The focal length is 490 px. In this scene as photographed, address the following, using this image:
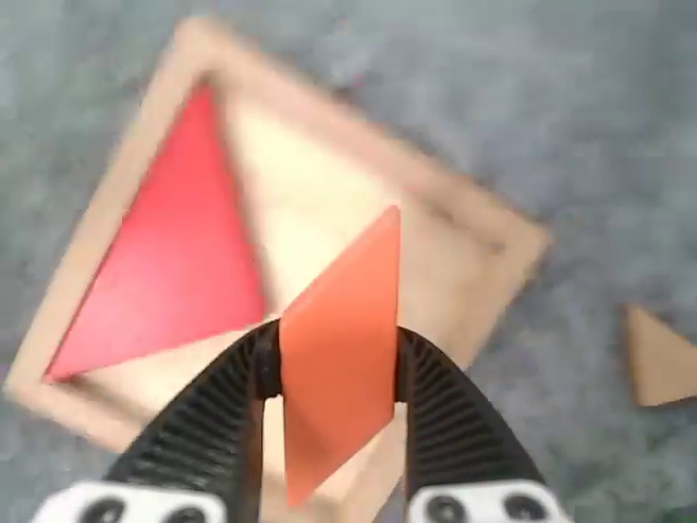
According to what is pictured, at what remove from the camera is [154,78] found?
0.147 m

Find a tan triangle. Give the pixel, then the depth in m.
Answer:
(658, 355), 0.156 m

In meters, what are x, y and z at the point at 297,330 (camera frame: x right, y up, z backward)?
(-0.010, -0.017, -0.110)

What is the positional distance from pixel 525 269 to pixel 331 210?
0.062m

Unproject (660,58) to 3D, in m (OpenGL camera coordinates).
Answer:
(0.096, 0.059, -0.149)

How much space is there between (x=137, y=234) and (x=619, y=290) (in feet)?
0.503

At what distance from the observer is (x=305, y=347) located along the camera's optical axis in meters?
0.112

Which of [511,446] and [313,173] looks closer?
[511,446]

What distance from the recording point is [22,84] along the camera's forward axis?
5.72 inches

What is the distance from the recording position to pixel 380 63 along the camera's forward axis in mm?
147

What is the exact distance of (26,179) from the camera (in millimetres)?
150

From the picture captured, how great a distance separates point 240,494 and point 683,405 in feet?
0.527

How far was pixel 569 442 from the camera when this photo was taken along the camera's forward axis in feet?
0.554

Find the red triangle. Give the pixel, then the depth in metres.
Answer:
(173,250), 0.152 metres

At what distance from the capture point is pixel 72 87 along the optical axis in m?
0.146

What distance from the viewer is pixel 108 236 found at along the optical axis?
0.499ft

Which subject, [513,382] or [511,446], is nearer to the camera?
[511,446]

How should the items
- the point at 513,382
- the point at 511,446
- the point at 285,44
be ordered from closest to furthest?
the point at 511,446
the point at 285,44
the point at 513,382

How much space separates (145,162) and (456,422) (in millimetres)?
113
